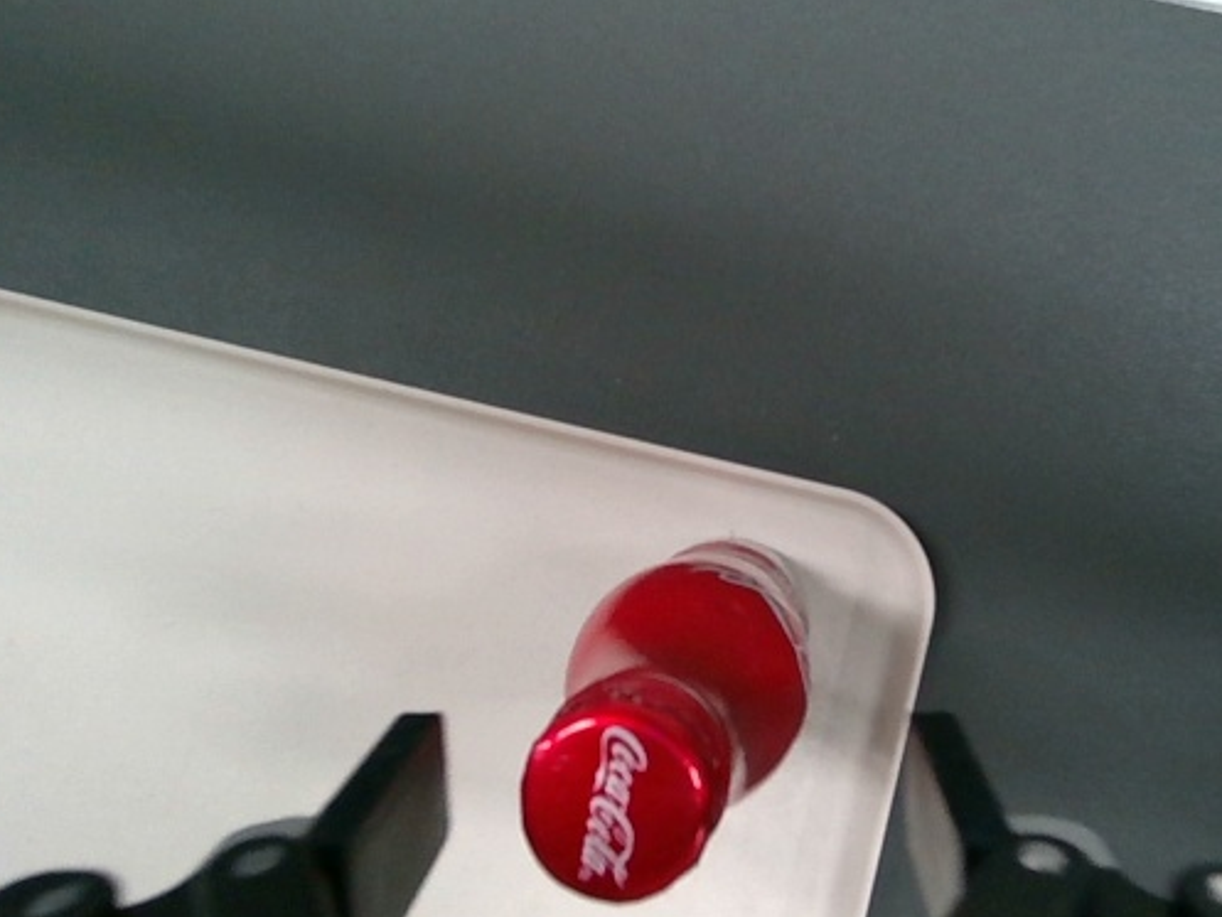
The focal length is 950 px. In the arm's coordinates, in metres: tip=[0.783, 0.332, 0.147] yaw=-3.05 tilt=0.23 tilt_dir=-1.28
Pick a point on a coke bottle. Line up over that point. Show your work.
Coke bottle: at (677, 714)
Spot straight below the gripper: (665, 744)
Error right in the image ≈ 0.005 m
Error up in the image ≈ 0.010 m
Image right, in the arm's axes = (cos(yaw), sin(yaw)) = (cos(-3.05), sin(-3.05)) = (-0.996, -0.091)
Image up, in the arm's axes = (-sin(yaw), cos(yaw)) = (0.091, -0.996)
Move = error right · image right + error up · image up = 0.005 · (-0.996, -0.091) + 0.010 · (0.091, -0.996) = (-0.004, -0.010) m
Target = tip + move = (0.783, 0.332) + (-0.004, -0.010) = (0.779, 0.322) m
Distance to move = √((-0.004)² + (-0.010)²) = 0.011 m
Already lined up (within 0.02 m)? 0.011 < 0.02, so yes
